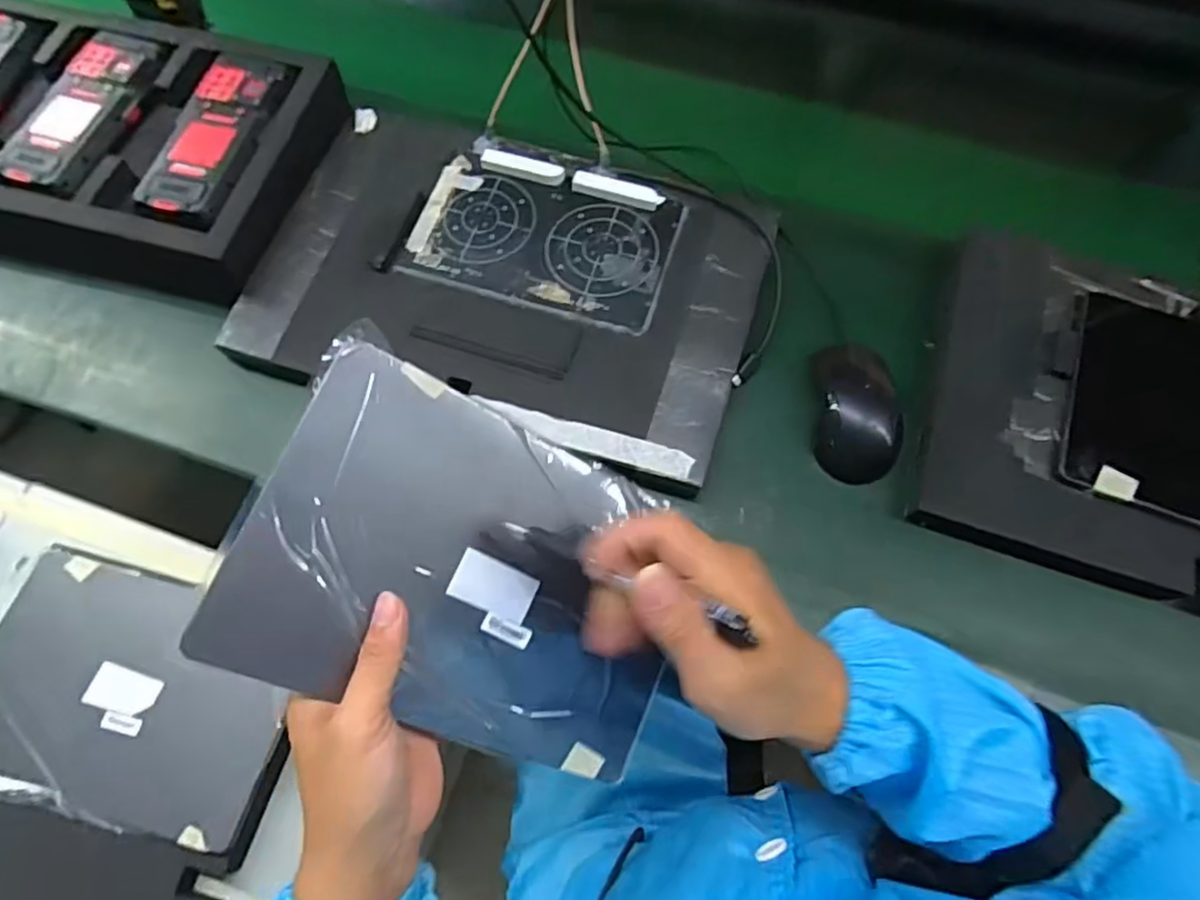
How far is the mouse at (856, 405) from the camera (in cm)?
51.6
